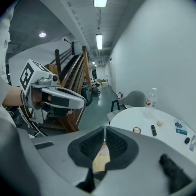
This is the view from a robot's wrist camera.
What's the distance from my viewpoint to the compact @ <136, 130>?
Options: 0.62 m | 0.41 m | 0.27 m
0.27 m
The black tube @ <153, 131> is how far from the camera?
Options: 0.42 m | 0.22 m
0.22 m
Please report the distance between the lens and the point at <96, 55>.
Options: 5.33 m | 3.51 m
3.51 m
